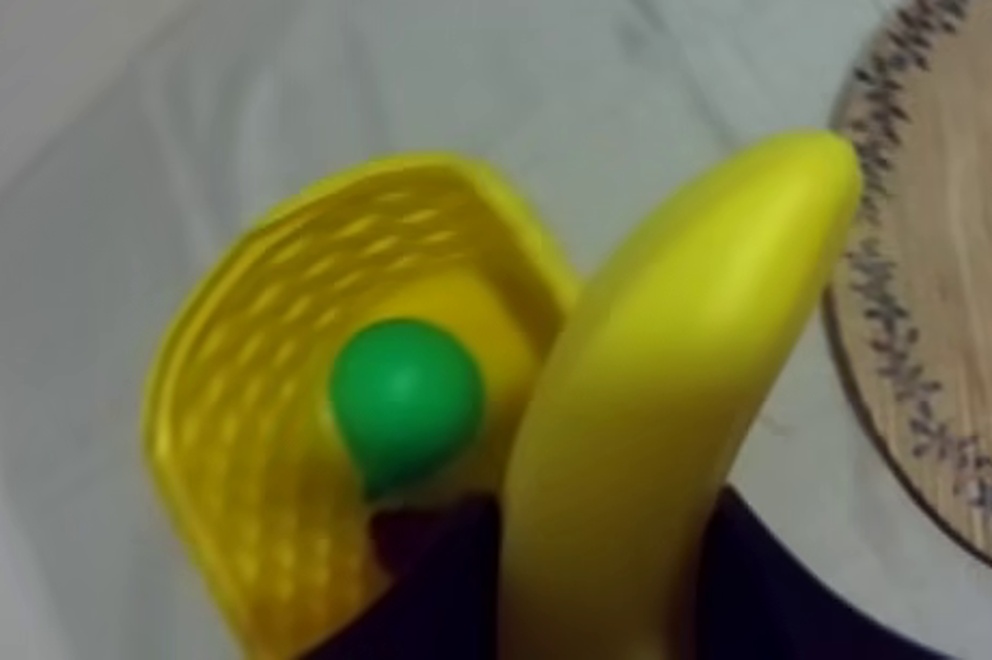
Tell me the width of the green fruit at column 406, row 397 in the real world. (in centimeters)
6.4 centimeters.
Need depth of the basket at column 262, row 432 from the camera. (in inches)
13.1 inches.
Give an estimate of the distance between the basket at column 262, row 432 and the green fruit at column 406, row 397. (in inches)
2.7 inches.
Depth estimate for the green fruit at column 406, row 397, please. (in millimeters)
327 millimeters.
